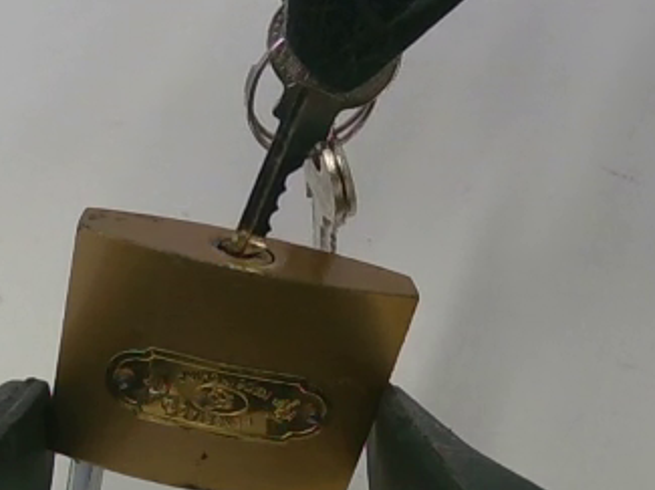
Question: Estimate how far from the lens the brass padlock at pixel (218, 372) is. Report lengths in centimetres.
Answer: Approx. 13.0 centimetres.

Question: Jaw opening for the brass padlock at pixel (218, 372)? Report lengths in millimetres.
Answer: Approx. 54 millimetres.

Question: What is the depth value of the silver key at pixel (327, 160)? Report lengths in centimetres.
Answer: Approx. 12.6 centimetres.

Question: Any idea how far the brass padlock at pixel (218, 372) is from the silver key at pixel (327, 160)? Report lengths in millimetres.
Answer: Approx. 38 millimetres.

